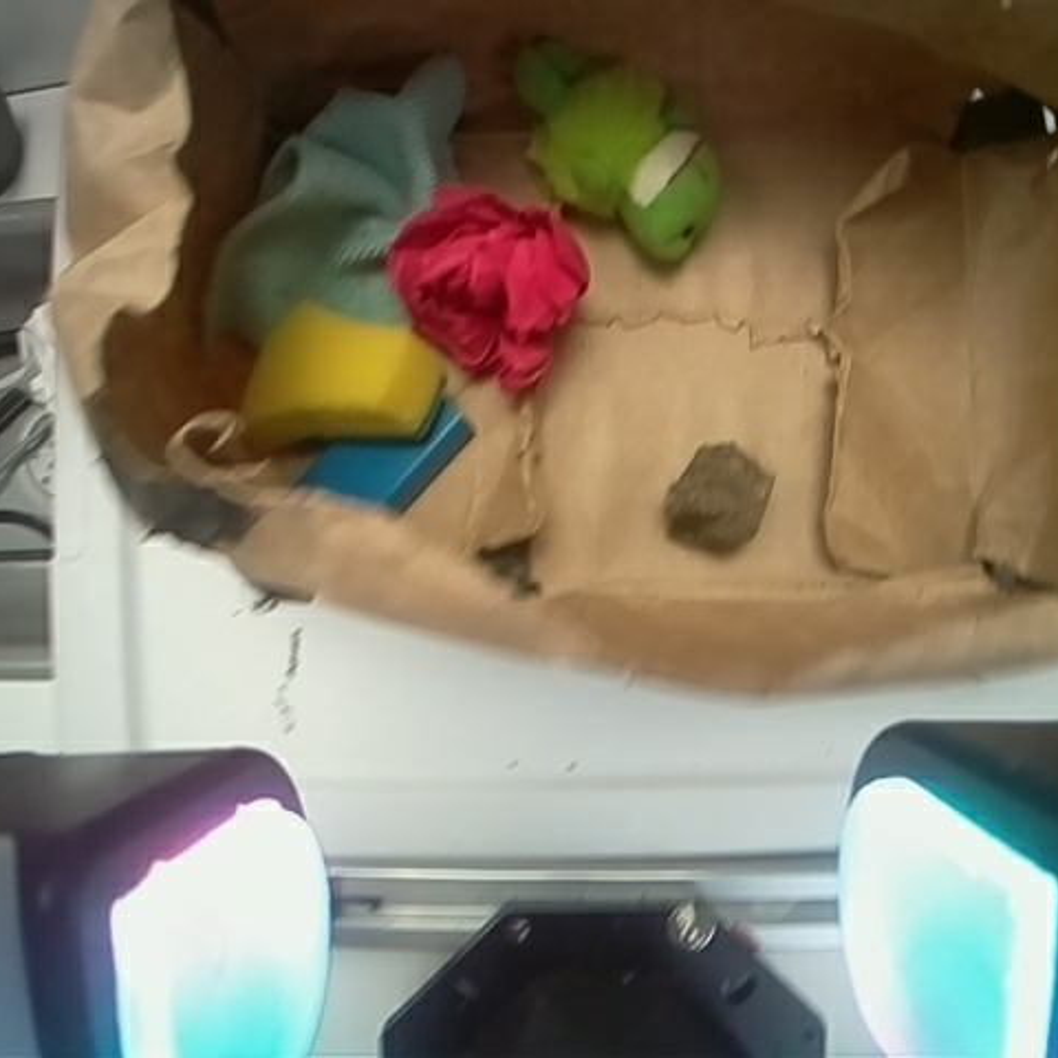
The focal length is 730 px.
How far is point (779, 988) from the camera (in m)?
0.245
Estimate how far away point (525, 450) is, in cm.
24.8
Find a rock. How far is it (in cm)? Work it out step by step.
Pixel: (717, 501)
Endpoints: (682, 474), (757, 532)
Size in the image = sqrt((757 - 682)^2 + (532 - 474)^2) = 95 px
Real size ≈ 3.1 cm
Distance from the camera = focal length * real size / size in the image = 730 * 3.1 / 95 = 23.8 cm
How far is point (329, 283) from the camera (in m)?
0.243
